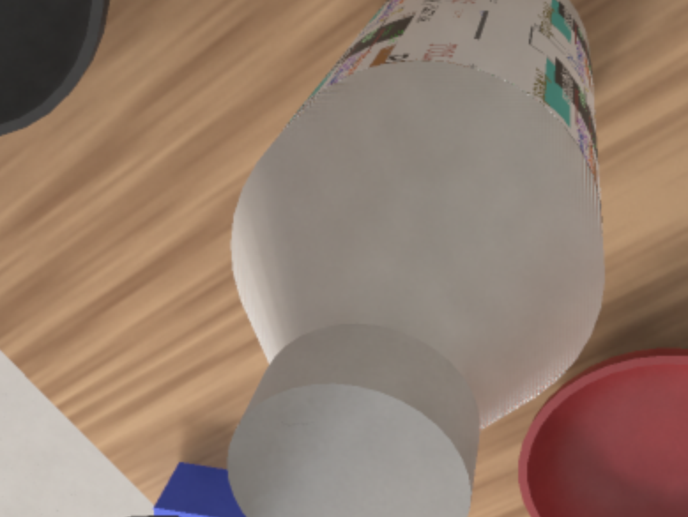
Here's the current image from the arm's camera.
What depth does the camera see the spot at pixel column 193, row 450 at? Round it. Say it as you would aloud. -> thirty-five centimetres
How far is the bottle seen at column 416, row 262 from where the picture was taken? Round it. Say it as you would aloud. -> twelve centimetres
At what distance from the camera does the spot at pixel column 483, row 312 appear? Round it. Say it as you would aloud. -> twelve centimetres
